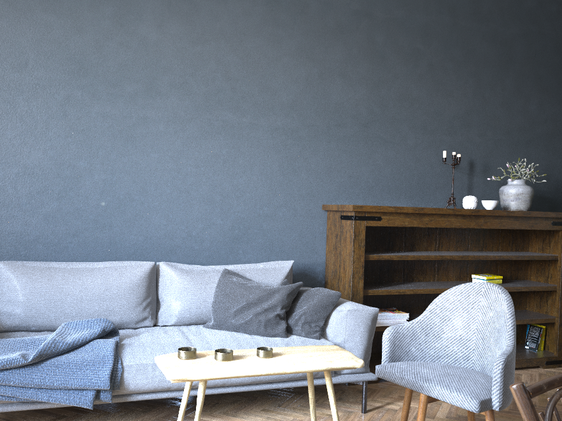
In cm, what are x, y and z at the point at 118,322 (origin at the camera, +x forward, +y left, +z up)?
(315, 92, -63)

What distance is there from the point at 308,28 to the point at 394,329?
7.36 ft

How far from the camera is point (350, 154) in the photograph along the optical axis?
408cm

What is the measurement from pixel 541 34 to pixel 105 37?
3.45 meters

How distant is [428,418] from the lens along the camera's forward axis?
3099 mm

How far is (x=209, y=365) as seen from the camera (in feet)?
6.70

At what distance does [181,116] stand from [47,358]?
5.72 ft

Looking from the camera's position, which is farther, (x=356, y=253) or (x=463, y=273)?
(x=463, y=273)

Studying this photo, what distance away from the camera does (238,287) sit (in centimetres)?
322

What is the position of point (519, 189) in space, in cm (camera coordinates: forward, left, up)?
(418, -175, 15)

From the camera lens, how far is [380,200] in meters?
4.18

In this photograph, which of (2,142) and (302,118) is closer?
(2,142)

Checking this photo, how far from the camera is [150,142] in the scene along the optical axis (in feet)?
11.8

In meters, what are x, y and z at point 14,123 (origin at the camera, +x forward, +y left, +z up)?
(3.31, 1.57, 0.51)

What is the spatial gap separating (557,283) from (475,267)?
23.5 inches

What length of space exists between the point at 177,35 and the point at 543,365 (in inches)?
138

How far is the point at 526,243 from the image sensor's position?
461cm

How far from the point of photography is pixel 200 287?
3.31 metres

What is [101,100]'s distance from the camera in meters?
3.48

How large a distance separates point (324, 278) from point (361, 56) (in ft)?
5.31

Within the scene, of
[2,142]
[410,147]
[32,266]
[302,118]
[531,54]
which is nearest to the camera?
[32,266]

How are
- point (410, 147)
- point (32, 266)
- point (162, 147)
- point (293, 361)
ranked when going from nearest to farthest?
point (293, 361) < point (32, 266) < point (162, 147) < point (410, 147)
